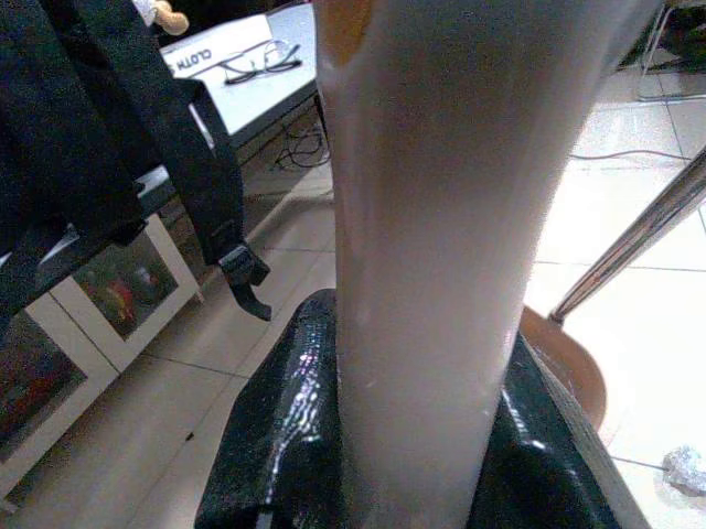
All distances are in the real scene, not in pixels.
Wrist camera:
The point at (245, 401) is how far from the point at (527, 87)? Use a full sentence.
=> distance from the point at (527, 87) to the point at (245, 401) is roughly 0.053 m
Do you think the point at (243, 78) or the point at (527, 87) is closer to the camera? Use a full sentence.
=> Of the two, the point at (243, 78) and the point at (527, 87), the one nearest the camera is the point at (527, 87).
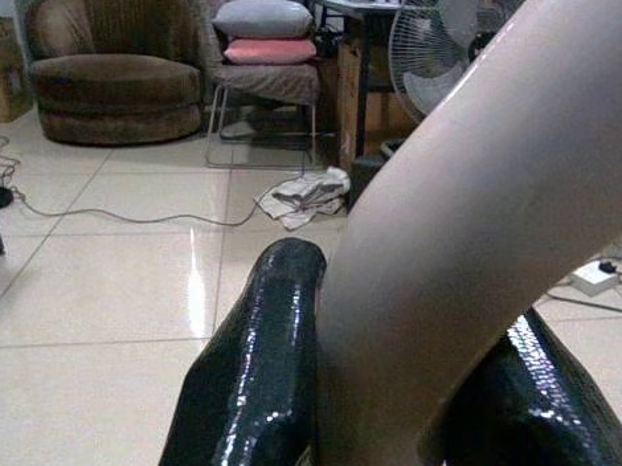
The point at (447, 50) is how far from the point at (540, 346)? Use a full sentence.
=> distance from the point at (540, 346) to the point at (447, 50) is roughly 1.270 m
Do you think the point at (428, 335) or the point at (447, 50) is closer to the camera? Use a full sentence.
=> Of the two, the point at (428, 335) and the point at (447, 50), the one nearest the camera is the point at (428, 335).
